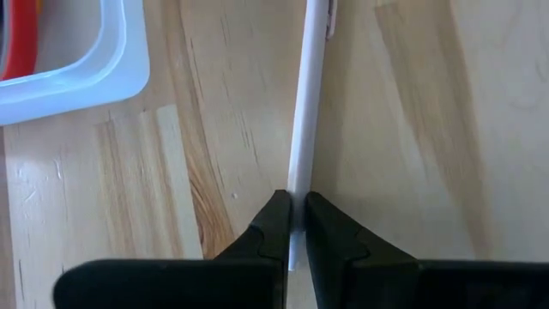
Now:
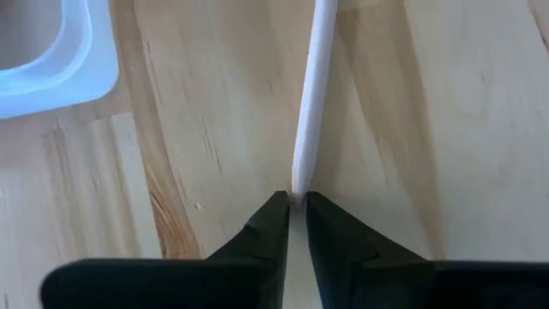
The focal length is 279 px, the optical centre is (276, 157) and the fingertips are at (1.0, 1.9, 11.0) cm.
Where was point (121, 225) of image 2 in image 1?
[163, 211]
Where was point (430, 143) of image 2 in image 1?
[476, 140]
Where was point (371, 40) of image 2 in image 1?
[412, 36]
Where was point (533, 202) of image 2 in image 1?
out of view
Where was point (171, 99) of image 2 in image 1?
[212, 93]
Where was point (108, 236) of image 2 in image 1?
[151, 221]
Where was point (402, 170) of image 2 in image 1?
[445, 168]
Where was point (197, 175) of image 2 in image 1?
[235, 166]
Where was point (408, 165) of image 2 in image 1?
[452, 163]
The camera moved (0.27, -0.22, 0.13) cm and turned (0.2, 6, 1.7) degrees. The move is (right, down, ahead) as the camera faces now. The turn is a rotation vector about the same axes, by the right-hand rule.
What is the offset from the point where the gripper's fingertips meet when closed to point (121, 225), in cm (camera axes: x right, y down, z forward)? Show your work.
In image 1: (163, 211)
Lens distortion: small
Corrected for the turn = (163, 211) rotated by (-0.2, -6, -1.7) degrees = (129, 219)
Parallax in x = 129 - 121 = 8 px, too small to triangulate
Depth by eye ~ 10.5 cm
Right of the camera = (x - centre x) * depth / focal length = (121 - 276) * 10.5 / 279 = -5.8 cm
Down from the camera = (y - centre y) * depth / focal length = (225 - 157) * 10.5 / 279 = 2.6 cm
From the fingertips = (right, down, depth) - fingertips = (-5.8, 2.6, 10.5) - (1.0, 1.9, 11.0) = (-6.8, 0.7, -0.5) cm
Between the fingers? no
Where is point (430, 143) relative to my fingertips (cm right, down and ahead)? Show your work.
In image 1: (476, 140)
Lens distortion: small
Corrected for the turn = (476, 140) rotated by (-0.2, -6, -1.7) degrees = (434, 137)
Parallax in y = 137 - 143 = -6 px, too small to triangulate
Depth by eye ~ 10.5 cm
Right of the camera = (x - centre x) * depth / focal length = (430 - 276) * 10.5 / 279 = 5.8 cm
Down from the camera = (y - centre y) * depth / focal length = (143 - 157) * 10.5 / 279 = -0.5 cm
From the fingertips = (right, down, depth) - fingertips = (5.8, -0.5, 10.5) - (1.0, 1.9, 11.0) = (4.8, -2.4, -0.5) cm
Between the fingers? no
